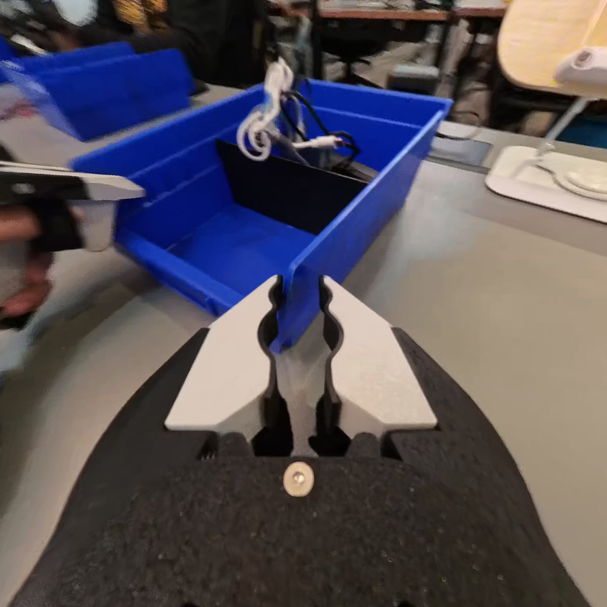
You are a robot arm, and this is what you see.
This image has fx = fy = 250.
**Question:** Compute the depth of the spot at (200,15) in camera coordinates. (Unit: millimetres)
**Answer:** 693 mm.

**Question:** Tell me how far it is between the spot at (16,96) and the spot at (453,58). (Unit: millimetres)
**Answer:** 2770 mm.

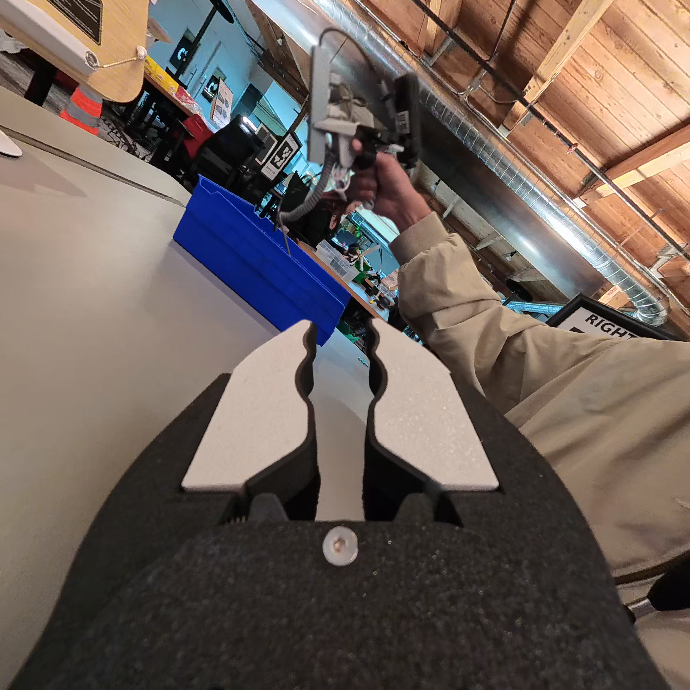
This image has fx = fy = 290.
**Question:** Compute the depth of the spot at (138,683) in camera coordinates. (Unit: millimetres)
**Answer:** 36 mm.

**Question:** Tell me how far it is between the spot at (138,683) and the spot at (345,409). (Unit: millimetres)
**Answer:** 385 mm.

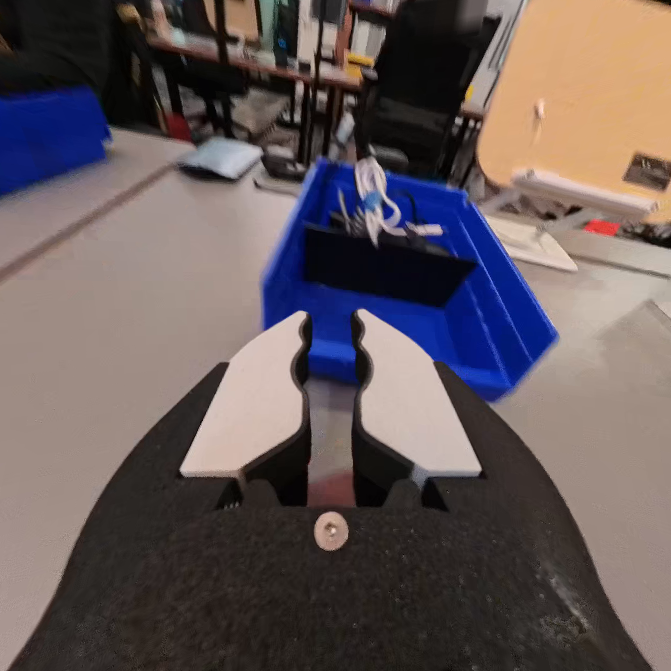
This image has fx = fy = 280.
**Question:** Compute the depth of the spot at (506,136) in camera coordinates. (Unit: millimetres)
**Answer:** 400 mm.

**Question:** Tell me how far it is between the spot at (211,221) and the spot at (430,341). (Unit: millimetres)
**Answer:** 353 mm.

